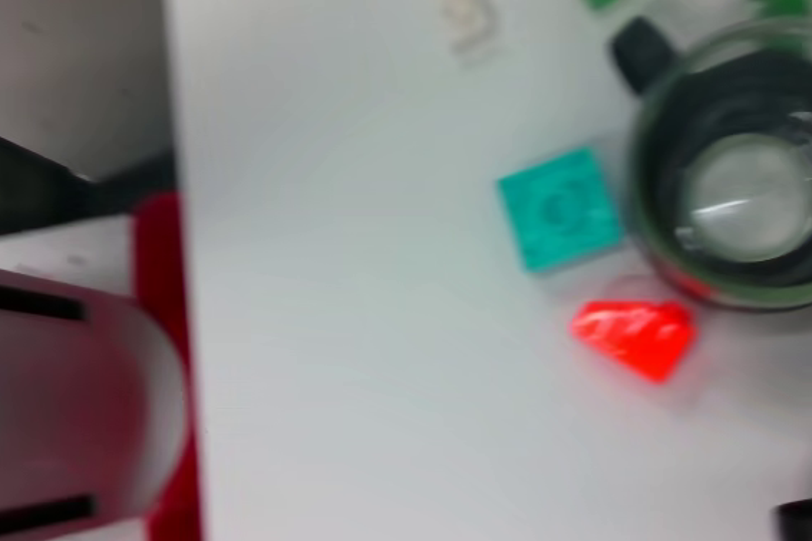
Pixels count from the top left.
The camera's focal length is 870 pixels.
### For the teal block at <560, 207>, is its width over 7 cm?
no

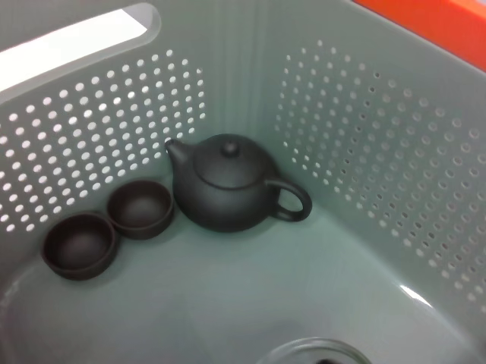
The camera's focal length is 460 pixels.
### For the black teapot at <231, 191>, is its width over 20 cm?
no

